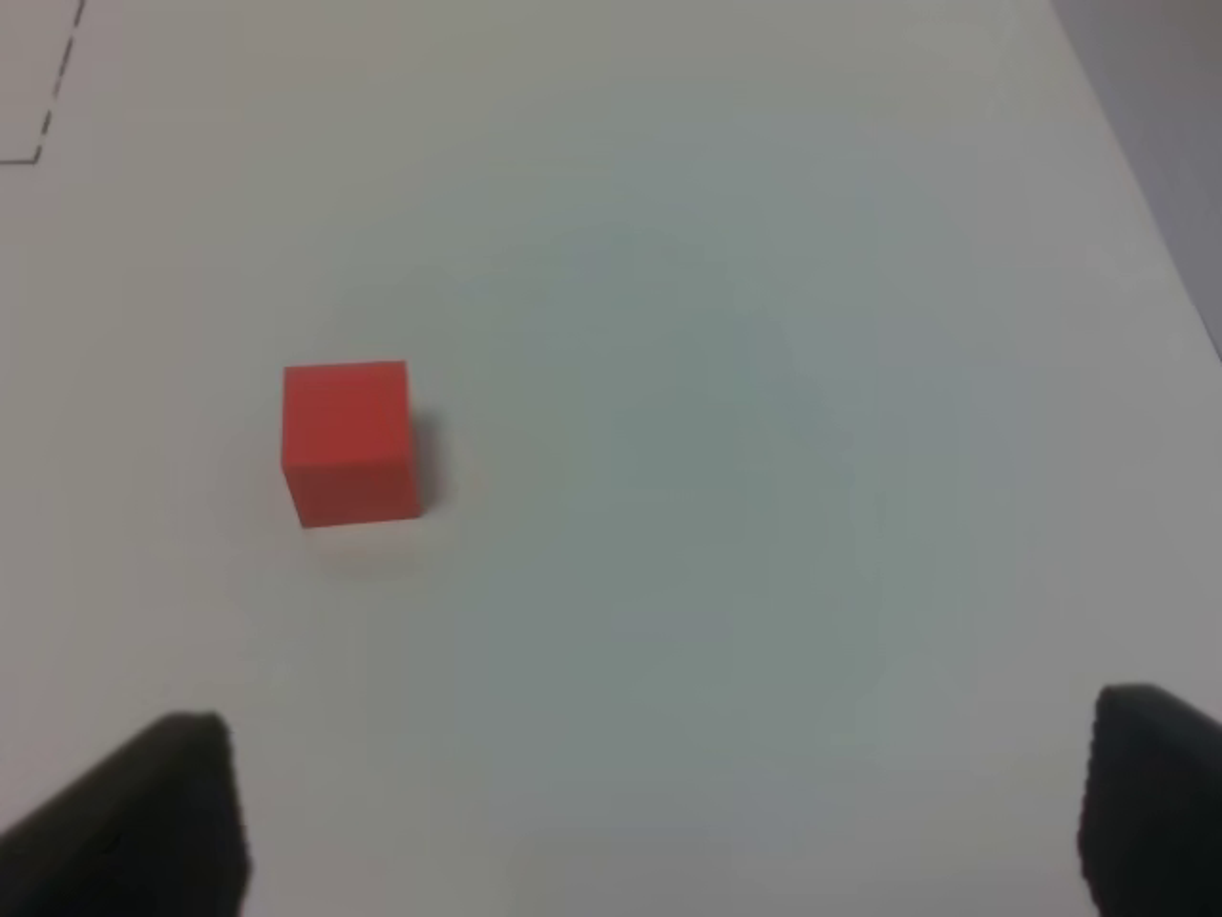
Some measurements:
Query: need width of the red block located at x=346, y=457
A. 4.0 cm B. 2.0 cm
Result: A
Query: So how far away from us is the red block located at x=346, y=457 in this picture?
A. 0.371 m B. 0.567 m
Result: A
